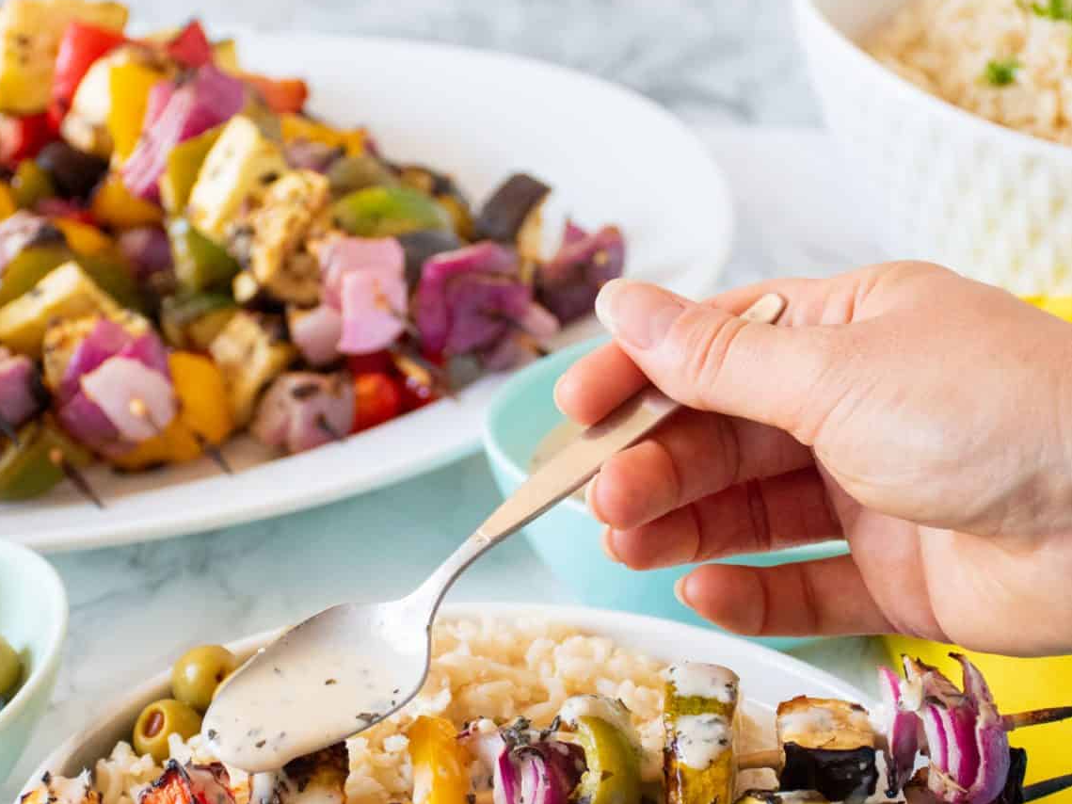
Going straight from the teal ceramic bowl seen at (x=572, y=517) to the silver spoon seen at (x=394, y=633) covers 4.4 inches.
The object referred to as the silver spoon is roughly 7.2 inches long.
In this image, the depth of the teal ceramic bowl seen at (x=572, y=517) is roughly 30.5 inches.
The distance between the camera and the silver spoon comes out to 26.7 inches.
